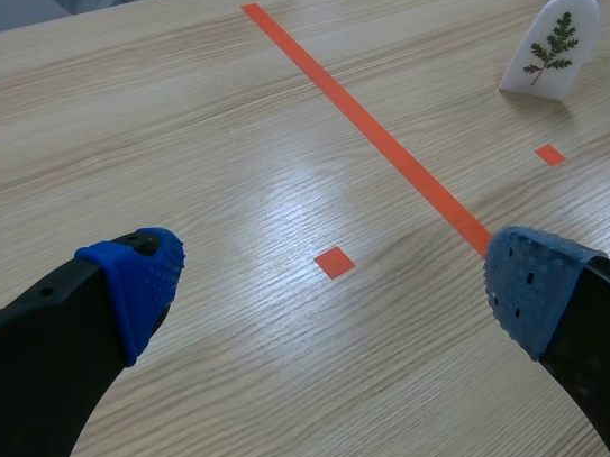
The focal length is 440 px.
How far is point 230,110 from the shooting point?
0.358m

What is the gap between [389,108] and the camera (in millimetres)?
372

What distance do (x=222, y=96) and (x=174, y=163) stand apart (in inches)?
3.25

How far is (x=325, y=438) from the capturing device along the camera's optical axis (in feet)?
0.733

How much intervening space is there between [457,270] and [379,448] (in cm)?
12.2

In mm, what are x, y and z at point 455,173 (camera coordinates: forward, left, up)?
(334, -113, 42)

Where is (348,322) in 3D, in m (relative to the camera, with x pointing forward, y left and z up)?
(0.260, -0.026, -0.055)

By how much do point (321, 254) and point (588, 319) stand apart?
20.5cm

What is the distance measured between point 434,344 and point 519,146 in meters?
0.193

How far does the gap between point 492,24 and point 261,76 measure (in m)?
0.257

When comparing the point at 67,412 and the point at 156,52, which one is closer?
the point at 67,412

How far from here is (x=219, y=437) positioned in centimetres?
22.1

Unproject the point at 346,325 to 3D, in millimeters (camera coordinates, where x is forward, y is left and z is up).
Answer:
(259, -24, -57)

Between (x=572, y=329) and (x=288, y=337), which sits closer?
(x=572, y=329)

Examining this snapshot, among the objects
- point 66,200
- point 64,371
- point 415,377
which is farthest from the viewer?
point 66,200

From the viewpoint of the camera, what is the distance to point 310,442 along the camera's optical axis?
0.222 m

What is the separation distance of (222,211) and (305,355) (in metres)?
0.113

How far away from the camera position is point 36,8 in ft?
3.001

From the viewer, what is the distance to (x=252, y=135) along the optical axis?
344mm

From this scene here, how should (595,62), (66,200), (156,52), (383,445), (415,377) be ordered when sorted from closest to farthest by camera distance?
(383,445), (415,377), (66,200), (156,52), (595,62)

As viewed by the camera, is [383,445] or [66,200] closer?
[383,445]

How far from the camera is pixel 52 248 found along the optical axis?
0.904 ft

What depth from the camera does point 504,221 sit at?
31.1 centimetres
